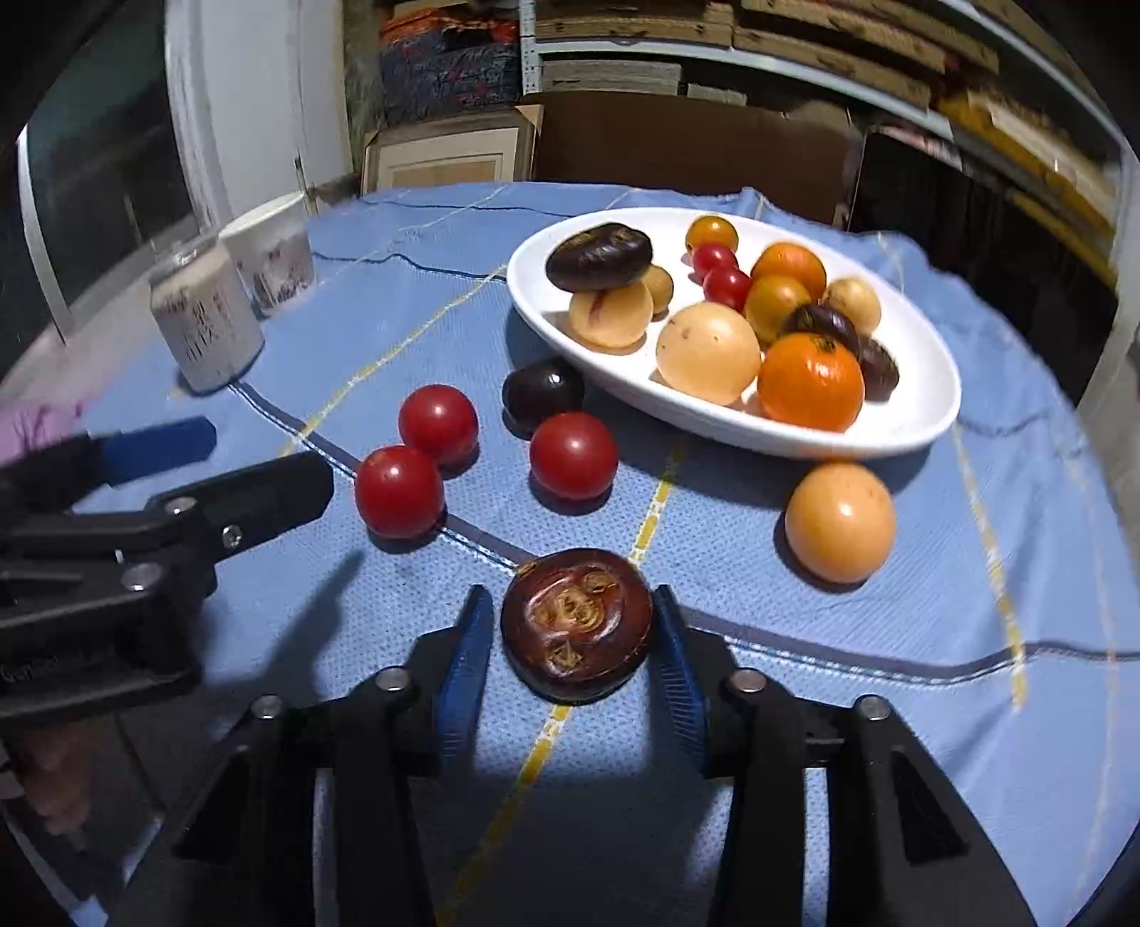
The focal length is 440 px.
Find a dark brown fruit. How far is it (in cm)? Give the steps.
Location: (576, 619)
Edge pixels: (504, 642), (651, 609)
Size in the image = √((651 − 504)² + (642 − 609)²) = 151 px
Actual size ≈ 3.9 cm
Depth = focal length × actual size / size in the image = 440 × 3.9 / 151 = 11.4 cm
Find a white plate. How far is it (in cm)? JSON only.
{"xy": [920, 410], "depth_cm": 16.3}
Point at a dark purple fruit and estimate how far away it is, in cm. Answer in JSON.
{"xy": [813, 316], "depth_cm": 16.0}
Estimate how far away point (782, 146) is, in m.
0.765
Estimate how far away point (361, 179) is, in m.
1.120
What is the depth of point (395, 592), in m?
0.131
